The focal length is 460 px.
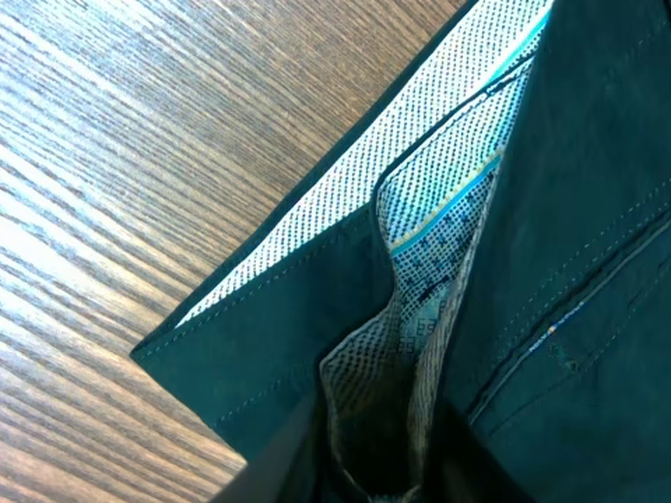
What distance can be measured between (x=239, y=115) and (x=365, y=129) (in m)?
0.038

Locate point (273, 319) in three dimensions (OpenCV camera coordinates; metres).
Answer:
(-0.020, 0.022, 0.150)

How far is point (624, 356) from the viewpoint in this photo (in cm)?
17.3

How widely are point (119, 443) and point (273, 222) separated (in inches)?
3.70

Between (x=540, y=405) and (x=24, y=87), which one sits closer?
(x=24, y=87)

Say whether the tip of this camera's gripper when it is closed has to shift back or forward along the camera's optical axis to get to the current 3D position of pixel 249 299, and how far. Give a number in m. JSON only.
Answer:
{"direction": "forward", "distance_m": 0.054}

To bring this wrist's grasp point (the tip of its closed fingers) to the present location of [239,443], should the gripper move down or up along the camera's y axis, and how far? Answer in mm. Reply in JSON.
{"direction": "down", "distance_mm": 34}

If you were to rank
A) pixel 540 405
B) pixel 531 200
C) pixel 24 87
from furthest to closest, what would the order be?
pixel 540 405 → pixel 531 200 → pixel 24 87

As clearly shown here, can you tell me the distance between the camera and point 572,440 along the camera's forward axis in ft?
0.587

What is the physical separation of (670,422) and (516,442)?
0.079 metres

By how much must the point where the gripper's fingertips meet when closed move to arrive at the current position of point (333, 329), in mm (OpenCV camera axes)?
(-9, -8, 57)

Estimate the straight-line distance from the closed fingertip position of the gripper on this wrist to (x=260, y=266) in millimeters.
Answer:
68

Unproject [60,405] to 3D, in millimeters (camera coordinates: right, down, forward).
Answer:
(-89, 50, 155)

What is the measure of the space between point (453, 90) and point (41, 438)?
0.175 m

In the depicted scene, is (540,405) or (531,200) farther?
(540,405)

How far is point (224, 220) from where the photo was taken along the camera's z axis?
0.145 meters

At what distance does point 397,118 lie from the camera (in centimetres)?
14.0

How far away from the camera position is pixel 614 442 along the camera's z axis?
18.4cm

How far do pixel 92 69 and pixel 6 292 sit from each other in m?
0.070

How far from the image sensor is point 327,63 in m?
0.135

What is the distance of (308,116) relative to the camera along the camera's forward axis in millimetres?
139

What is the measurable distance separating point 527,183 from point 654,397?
118 millimetres

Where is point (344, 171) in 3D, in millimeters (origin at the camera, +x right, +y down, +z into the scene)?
(3, -25, 142)

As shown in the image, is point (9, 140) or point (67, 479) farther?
point (67, 479)

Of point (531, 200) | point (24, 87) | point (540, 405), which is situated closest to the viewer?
point (24, 87)

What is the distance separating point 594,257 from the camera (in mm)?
158

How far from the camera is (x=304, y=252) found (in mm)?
146
